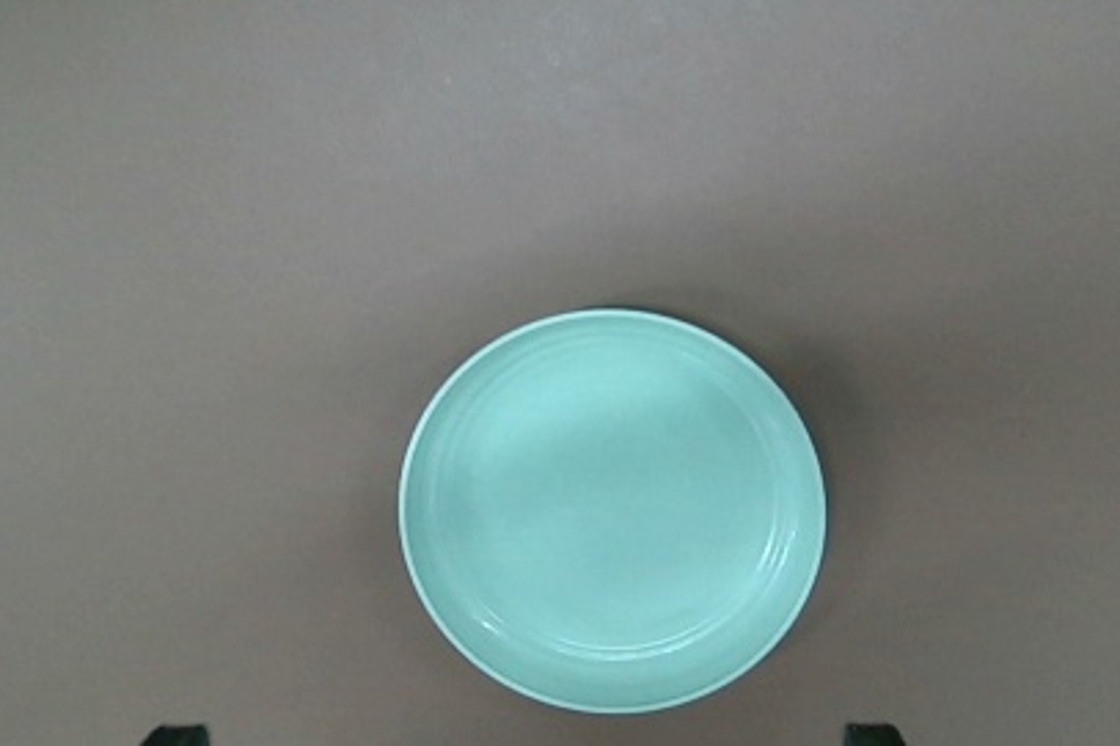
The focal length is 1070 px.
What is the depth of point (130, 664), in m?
0.544
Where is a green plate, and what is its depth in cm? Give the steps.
Location: (609, 485)
Edge pixels: (400, 510), (824, 510)
Size in the image = 824 - 400 = 424 px
Physical size ≈ 19.6 cm
Depth = focal length * physical size / size in the image = 1070 * 19.6 / 424 = 49.5 cm
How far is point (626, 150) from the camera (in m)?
0.483
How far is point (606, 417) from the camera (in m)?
0.501
